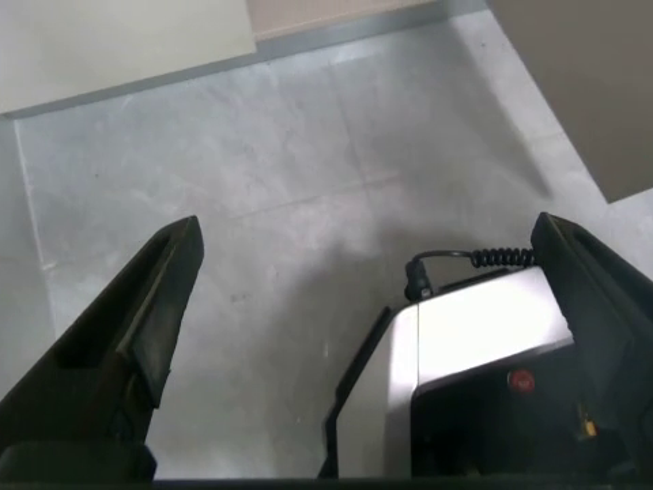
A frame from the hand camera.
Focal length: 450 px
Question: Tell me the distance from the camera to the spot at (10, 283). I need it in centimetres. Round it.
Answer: 67 cm

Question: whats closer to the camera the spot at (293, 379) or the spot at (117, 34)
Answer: The spot at (117, 34)

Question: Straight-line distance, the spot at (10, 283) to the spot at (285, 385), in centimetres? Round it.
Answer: 45 cm

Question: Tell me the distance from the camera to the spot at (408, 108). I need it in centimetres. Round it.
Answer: 81 cm

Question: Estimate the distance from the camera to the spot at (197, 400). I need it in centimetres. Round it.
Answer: 73 cm

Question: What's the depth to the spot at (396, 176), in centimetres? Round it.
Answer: 79 cm

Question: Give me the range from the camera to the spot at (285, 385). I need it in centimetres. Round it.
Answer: 74 cm

